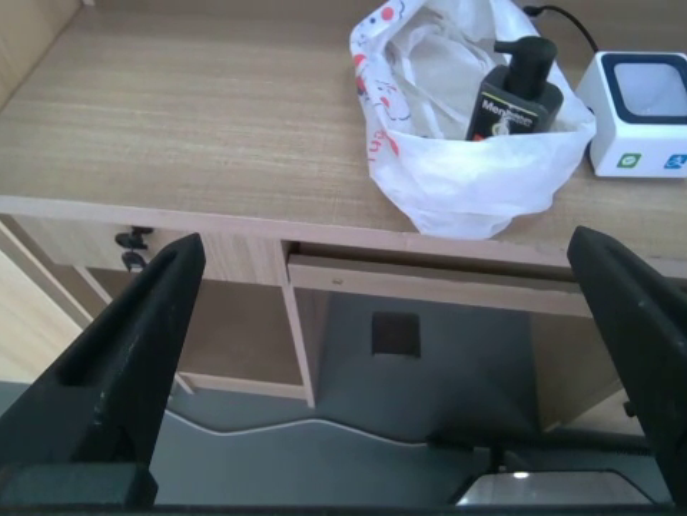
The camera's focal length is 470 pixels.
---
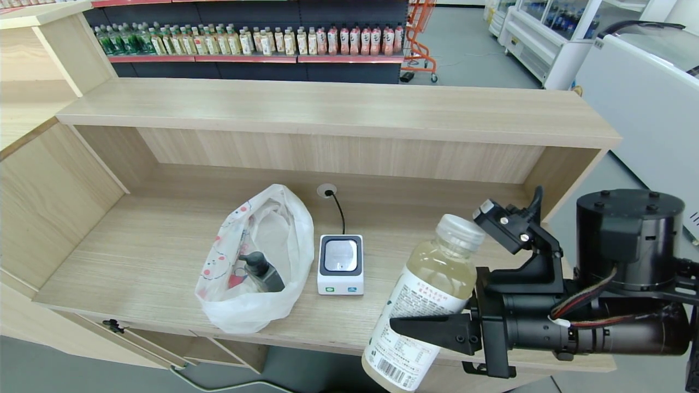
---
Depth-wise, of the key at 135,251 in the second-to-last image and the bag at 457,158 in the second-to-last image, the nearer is the bag.
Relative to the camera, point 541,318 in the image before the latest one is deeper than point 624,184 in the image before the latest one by 59.8 cm.
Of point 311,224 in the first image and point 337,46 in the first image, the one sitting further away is point 337,46 in the first image.
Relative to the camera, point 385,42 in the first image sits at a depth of 52.8 cm.
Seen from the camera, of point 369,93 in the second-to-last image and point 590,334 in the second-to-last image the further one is point 590,334 in the second-to-last image.
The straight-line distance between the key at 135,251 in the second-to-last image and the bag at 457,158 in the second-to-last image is 33.9 cm.
